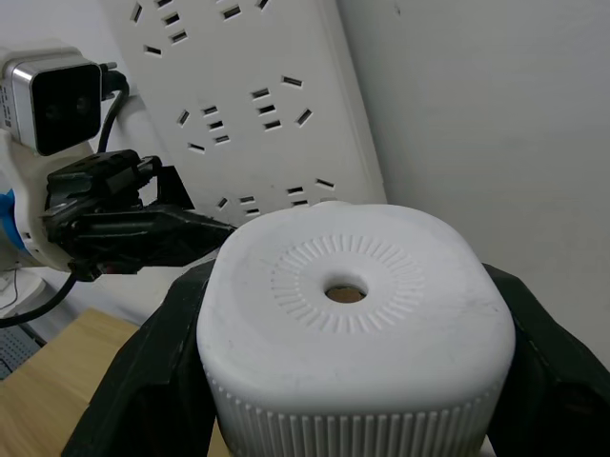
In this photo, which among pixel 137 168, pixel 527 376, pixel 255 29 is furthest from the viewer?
pixel 137 168

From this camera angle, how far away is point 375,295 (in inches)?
2.73

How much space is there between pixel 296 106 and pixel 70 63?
0.107 m

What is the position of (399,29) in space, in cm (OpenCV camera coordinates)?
(4.0, -8.3, 15.3)

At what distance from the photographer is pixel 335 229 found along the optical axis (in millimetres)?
84

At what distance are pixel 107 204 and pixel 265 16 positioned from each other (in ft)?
0.374

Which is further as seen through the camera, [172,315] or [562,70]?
[562,70]

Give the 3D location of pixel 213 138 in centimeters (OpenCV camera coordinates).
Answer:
(-3.9, -3.8, 15.7)

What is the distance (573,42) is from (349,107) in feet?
0.282

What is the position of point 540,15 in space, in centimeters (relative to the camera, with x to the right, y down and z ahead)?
(8.6, -7.8, 13.2)

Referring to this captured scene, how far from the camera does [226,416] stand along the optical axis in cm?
6.1

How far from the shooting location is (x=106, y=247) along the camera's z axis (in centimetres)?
16.4

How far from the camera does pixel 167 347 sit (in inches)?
2.40

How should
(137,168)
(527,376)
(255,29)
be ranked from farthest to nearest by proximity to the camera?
(137,168)
(255,29)
(527,376)

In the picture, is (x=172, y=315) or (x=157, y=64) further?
(x=157, y=64)

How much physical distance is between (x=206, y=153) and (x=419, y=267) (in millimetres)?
117

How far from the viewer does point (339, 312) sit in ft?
0.214

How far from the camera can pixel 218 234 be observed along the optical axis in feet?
0.502

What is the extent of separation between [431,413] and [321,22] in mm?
114

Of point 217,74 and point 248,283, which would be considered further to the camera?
point 217,74

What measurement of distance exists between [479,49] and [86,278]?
0.201 metres

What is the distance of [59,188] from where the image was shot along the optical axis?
170mm

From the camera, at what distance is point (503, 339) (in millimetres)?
60
